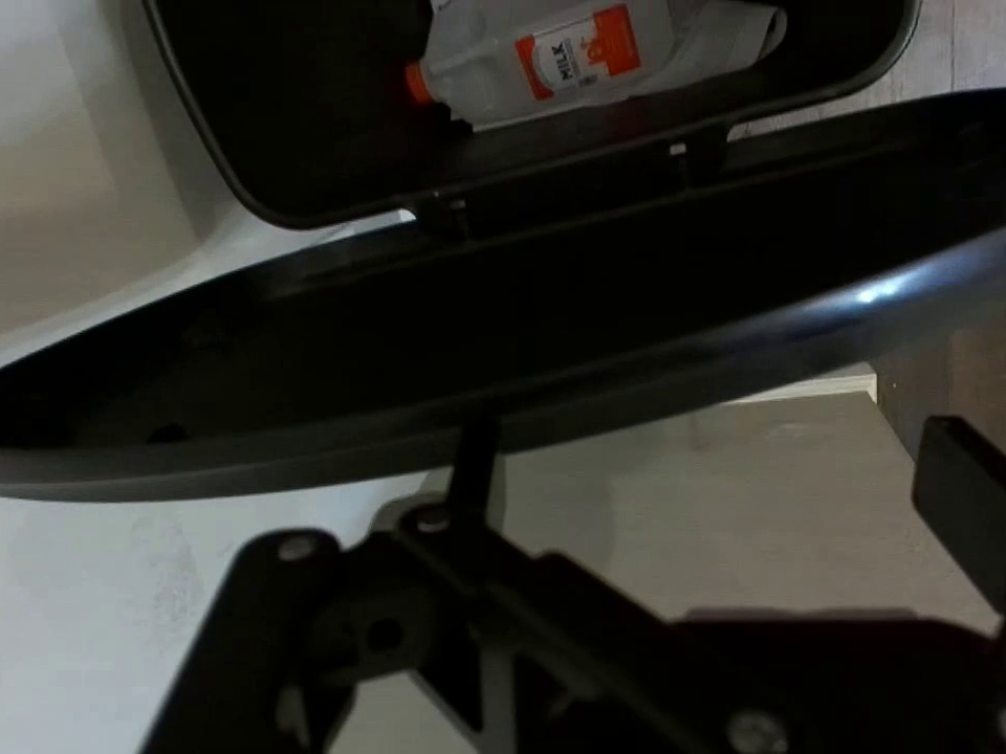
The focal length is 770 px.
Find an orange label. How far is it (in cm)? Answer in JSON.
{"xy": [580, 53], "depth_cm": 69.8}
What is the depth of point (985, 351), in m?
1.079
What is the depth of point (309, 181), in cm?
51.4
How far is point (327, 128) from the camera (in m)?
0.582
